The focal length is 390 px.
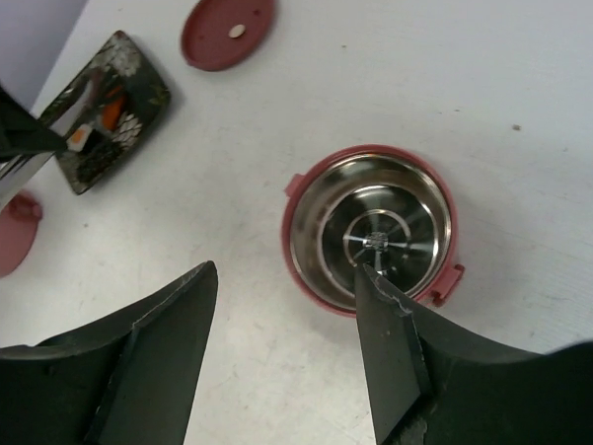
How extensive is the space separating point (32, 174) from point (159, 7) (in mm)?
328

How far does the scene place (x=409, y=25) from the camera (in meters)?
0.417

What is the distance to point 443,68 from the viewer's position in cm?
39.0

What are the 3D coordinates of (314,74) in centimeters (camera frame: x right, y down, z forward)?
(2.1, -17.1, 44.9)

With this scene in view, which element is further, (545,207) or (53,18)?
(53,18)

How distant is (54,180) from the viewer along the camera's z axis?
0.584 m

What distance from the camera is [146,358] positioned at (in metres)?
0.083

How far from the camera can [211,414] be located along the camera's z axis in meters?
0.391

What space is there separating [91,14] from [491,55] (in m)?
0.639

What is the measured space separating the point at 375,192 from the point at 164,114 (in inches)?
12.75

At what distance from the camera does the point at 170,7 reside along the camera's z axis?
582 mm

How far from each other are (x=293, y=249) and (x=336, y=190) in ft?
0.234

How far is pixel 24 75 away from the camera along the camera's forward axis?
673 mm

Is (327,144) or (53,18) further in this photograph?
(53,18)

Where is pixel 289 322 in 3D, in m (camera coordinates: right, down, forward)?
(-0.007, 0.100, 0.385)

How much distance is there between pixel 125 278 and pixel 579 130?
19.86 inches

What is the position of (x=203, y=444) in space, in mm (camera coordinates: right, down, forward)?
(-94, 226, 386)

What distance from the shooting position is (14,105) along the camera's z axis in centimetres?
40.3

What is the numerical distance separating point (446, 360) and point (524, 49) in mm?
403

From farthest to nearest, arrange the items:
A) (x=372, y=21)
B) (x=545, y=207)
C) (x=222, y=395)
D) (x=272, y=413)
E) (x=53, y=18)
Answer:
(x=53, y=18), (x=372, y=21), (x=222, y=395), (x=272, y=413), (x=545, y=207)

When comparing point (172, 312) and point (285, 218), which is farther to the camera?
point (285, 218)

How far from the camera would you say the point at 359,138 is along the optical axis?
40.6 cm

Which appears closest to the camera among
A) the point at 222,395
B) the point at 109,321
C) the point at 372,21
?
the point at 109,321
